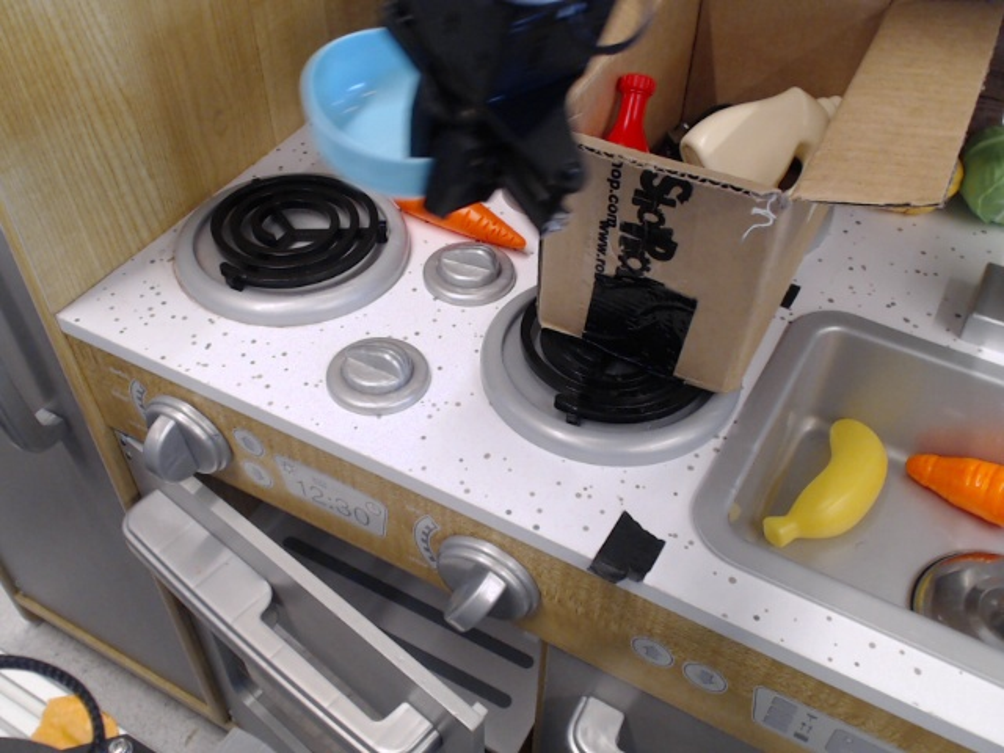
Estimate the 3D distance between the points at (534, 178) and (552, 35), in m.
0.05
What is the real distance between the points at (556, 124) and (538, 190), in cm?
2.2
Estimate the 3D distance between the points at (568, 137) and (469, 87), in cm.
3.4
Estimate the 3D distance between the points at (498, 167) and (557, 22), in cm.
5.1
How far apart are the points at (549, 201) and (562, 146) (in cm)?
1.7
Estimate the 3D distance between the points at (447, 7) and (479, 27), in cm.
1.5
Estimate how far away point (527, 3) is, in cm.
25.7
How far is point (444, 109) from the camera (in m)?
0.32
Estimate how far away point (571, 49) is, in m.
0.30
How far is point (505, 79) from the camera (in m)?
0.29
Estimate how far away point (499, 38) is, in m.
0.27
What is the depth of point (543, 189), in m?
0.31
